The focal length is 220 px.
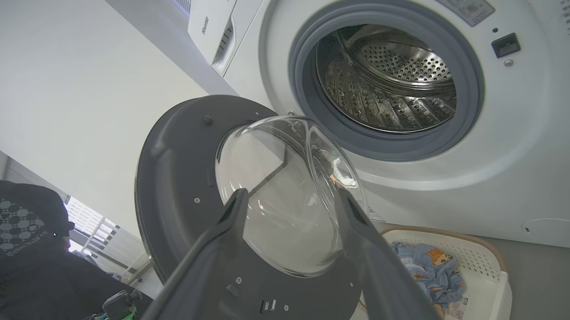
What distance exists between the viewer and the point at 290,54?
1.271 ft

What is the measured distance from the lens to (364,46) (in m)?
0.598

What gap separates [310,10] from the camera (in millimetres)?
299

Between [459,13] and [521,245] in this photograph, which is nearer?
[459,13]

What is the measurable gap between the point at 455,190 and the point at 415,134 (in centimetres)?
12.5

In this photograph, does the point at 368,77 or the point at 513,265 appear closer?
the point at 513,265

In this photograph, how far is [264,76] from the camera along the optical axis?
18.03 inches

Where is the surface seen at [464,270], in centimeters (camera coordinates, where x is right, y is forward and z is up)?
(39.7, 46.1, -24.5)

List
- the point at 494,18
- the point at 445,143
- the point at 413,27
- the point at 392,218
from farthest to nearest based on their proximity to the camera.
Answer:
the point at 392,218 → the point at 445,143 → the point at 413,27 → the point at 494,18

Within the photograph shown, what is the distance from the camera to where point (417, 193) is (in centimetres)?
47.0

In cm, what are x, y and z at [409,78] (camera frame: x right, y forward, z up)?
(35.1, 60.0, 22.9)

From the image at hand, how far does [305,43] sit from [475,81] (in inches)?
9.25

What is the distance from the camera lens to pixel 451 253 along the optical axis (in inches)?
18.17

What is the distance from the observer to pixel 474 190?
0.372 meters

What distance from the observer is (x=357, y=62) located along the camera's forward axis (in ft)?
2.101

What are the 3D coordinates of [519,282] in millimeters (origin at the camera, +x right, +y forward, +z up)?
(453, 388, -236)

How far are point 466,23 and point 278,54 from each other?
0.277m

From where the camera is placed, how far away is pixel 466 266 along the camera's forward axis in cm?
45.3

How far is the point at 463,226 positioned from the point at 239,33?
24.65 inches

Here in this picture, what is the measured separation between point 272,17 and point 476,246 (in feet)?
1.781

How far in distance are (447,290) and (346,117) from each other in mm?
432

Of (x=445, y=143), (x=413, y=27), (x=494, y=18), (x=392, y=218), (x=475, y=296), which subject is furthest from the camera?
(x=392, y=218)

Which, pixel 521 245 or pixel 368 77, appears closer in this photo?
pixel 521 245
